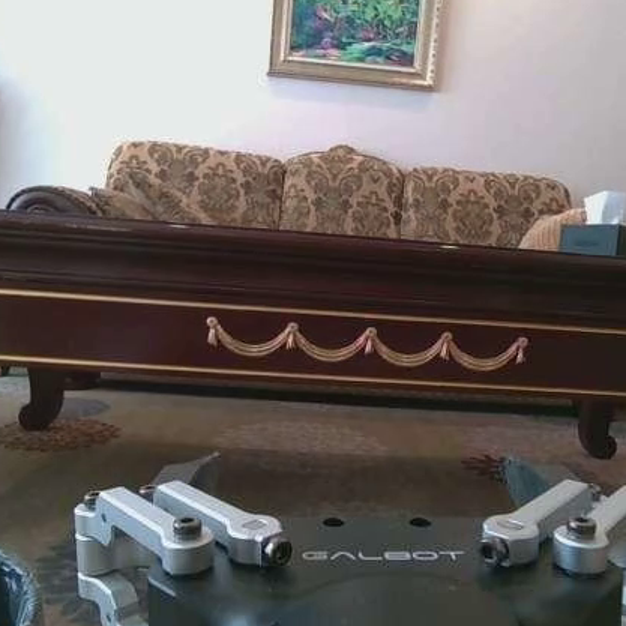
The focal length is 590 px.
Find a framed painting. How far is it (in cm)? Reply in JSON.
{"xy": [349, 23], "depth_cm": 275.0}
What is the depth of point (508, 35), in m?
2.803
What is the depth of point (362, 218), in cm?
254.6
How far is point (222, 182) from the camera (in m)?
2.495
